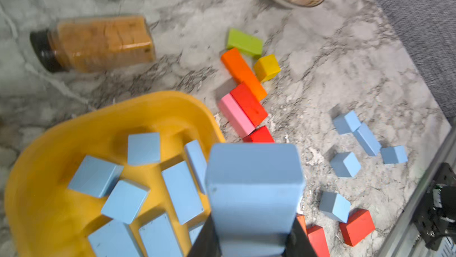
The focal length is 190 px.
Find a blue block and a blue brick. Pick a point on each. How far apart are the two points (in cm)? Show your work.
Blue block: at (256, 182), depth ≈ 5.6 cm
Blue brick: at (127, 198), depth ≈ 18.3 cm
Difference across the image ≈ 13.4 cm
Depth difference = 18.3 − 5.6 = 12.7 cm
Total distance = √(difference across the image² + depth difference²) = √(13.4² + 12.7²) = 18.5 cm
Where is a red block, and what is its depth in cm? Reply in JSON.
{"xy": [359, 227], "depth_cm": 29.8}
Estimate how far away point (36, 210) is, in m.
0.147
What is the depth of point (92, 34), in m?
0.199
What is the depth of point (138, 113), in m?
0.195
